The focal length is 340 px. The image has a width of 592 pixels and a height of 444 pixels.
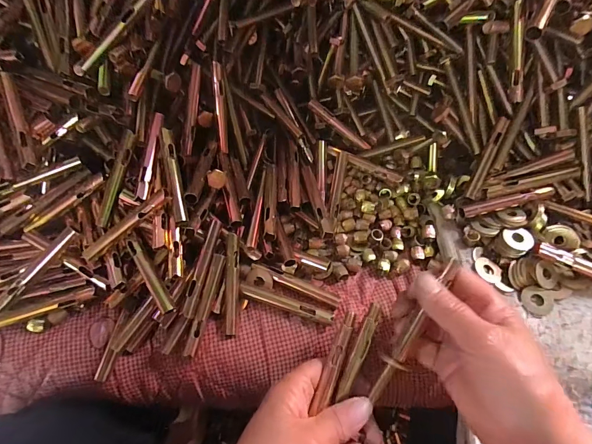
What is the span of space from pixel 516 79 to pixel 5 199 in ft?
1.508

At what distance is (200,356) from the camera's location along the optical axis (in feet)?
0.909

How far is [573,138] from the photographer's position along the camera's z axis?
0.318m

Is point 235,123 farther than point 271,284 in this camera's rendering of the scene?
Yes

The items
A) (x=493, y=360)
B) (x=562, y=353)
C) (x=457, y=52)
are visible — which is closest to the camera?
(x=493, y=360)

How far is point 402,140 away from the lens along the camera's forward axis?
362 mm

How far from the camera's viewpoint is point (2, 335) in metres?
0.272

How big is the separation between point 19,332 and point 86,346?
5.3 cm

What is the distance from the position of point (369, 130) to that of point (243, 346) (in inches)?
10.18

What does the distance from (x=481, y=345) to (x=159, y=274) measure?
0.802ft

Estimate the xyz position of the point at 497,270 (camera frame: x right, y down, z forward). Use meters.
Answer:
(0.178, 0.043, 0.301)

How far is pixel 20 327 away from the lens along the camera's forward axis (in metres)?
0.272

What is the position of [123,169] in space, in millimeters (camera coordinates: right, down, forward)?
(-146, -45, 284)

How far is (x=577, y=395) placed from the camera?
269 mm

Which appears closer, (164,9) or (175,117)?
(164,9)

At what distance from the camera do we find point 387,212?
13.58 inches

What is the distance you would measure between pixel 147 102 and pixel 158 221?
4.82 inches

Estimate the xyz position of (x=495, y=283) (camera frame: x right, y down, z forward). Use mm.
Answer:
(172, 53, 295)

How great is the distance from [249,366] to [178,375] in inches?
2.33

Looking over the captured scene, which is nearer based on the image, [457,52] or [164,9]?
[164,9]

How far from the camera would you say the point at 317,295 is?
11.57 inches

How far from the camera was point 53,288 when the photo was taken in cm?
28.4

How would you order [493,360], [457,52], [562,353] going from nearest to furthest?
[493,360]
[562,353]
[457,52]
